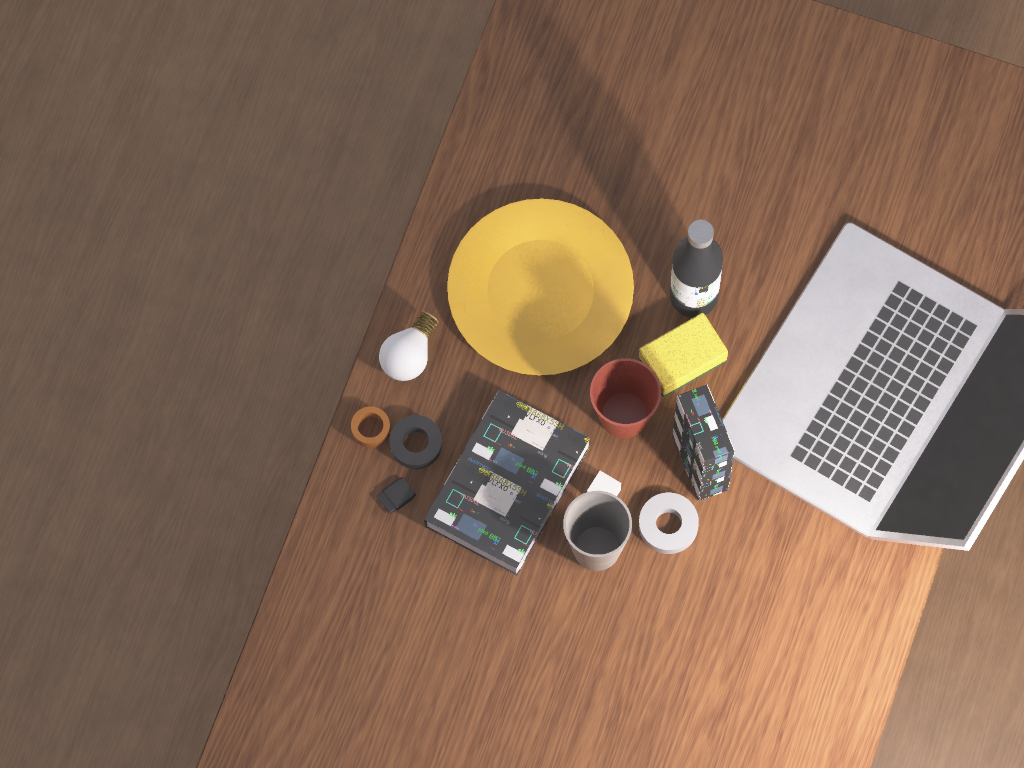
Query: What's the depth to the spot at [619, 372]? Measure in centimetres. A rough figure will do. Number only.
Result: 418
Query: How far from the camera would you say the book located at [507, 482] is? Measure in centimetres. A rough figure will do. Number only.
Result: 417
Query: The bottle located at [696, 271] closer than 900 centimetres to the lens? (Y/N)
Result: Y
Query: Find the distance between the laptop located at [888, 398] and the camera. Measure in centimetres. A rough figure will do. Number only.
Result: 421
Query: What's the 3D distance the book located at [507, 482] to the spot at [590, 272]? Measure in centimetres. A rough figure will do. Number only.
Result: 30
